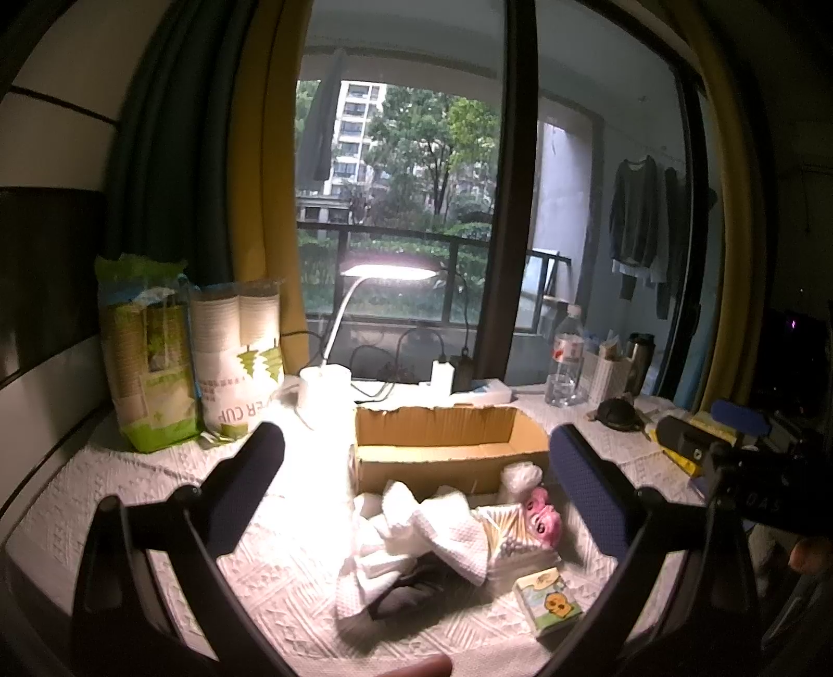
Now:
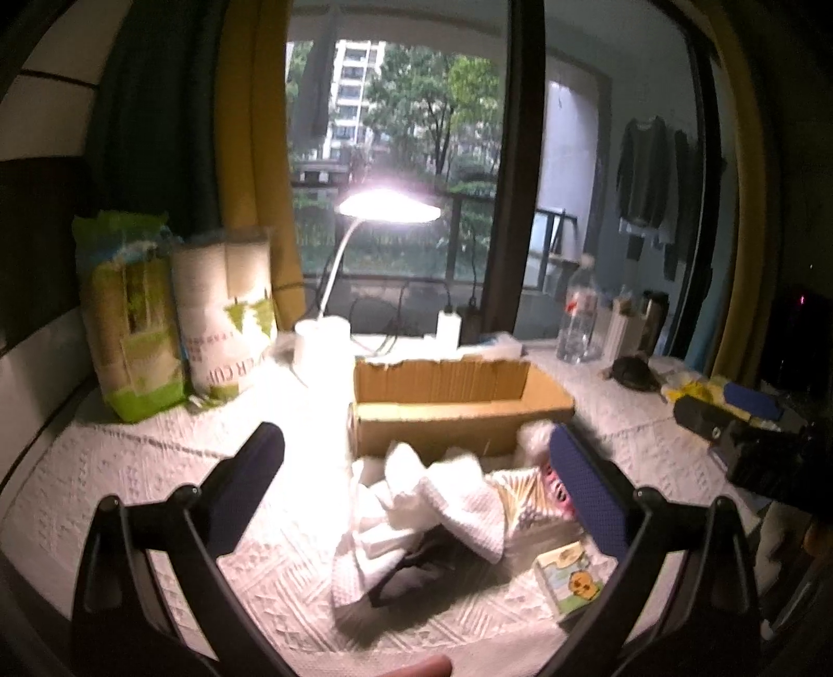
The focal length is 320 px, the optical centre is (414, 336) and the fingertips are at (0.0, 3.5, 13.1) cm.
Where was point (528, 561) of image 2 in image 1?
[509, 584]
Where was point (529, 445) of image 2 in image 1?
[512, 484]
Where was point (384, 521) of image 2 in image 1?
[382, 548]
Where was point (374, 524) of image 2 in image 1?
[372, 550]
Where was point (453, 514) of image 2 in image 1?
[442, 542]
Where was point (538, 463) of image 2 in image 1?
[520, 500]
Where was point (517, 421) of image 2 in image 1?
[502, 463]
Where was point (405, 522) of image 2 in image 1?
[401, 549]
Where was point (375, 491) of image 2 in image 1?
[373, 523]
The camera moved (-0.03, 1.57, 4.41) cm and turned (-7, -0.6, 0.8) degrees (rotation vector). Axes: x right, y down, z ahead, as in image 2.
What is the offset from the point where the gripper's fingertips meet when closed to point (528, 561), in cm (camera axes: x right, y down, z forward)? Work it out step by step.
Same point in image 1: (509, 584)
Lens distortion: too large to triangulate
Depth by eye ≈ 21.8 cm
Right of the camera ≈ 10.1 cm
Down from the camera ≈ 19.9 cm
Offset = (right, down, depth) - fingertips = (10.1, 19.9, 21.8) - (0.0, 3.5, 13.1) = (10.1, 16.4, 8.7) cm
Would closing now pinch that exact spot? no
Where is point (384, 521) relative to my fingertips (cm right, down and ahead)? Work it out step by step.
Same point in image 1: (382, 548)
Lens distortion: too large to triangulate
Depth by eye ≈ 23.1 cm
Right of the camera ≈ -2.4 cm
Down from the camera ≈ 15.3 cm
Offset = (right, down, depth) - fingertips = (-2.4, 15.3, 23.1) - (0.0, 3.5, 13.1) = (-2.4, 11.8, 10.0) cm
Would closing now pinch that exact spot? no
